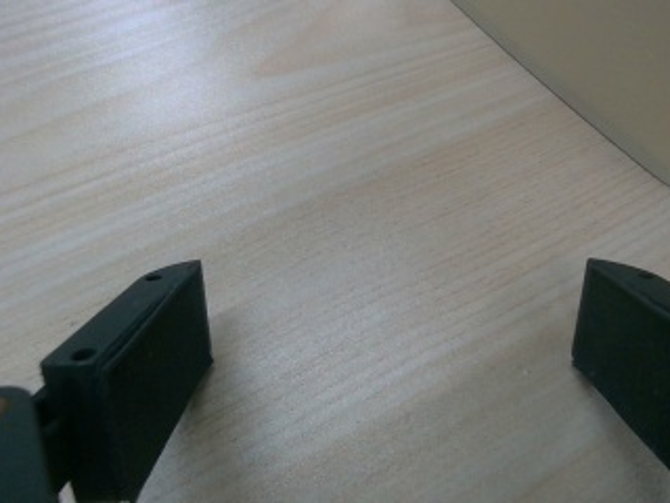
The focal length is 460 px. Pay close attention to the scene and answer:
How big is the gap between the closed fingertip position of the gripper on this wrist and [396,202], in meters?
0.023

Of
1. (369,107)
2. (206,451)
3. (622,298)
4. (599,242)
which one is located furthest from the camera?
(369,107)

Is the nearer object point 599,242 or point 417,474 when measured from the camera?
point 417,474

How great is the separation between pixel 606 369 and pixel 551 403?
20mm

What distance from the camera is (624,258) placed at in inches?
4.42

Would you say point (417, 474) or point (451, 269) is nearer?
point (417, 474)

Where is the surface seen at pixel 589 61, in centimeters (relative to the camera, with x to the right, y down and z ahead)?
(7.6, -5.6, 13.1)

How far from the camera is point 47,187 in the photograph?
12.8 cm

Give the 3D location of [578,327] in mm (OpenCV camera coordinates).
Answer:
(49, 15, 89)

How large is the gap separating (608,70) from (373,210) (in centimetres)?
8.0

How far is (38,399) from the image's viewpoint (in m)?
0.060

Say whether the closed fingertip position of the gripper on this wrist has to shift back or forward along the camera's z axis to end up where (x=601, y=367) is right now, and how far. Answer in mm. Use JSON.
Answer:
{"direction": "back", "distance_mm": 32}

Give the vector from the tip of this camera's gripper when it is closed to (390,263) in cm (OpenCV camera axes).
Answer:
(-0.1, -0.5, 0.1)

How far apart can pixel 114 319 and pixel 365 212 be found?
0.070 metres

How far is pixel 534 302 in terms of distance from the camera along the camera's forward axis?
0.353ft

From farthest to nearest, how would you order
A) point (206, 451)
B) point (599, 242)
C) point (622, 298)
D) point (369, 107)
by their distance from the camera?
1. point (369, 107)
2. point (599, 242)
3. point (206, 451)
4. point (622, 298)

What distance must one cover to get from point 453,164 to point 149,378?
0.096m

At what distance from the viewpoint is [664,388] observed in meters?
0.067

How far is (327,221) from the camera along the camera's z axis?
0.395ft

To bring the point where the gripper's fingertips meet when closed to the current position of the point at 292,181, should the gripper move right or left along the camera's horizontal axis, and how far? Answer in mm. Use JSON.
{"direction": "left", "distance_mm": 27}

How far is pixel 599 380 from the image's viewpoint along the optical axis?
0.287 feet

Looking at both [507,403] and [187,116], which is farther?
[187,116]

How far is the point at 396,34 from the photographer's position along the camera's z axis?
15.6 centimetres

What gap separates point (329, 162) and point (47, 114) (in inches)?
3.48

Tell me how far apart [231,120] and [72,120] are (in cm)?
4.8

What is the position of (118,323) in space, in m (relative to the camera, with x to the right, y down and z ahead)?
(-0.031, 0.010, 0.067)

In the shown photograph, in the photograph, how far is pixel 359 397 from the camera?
98 millimetres
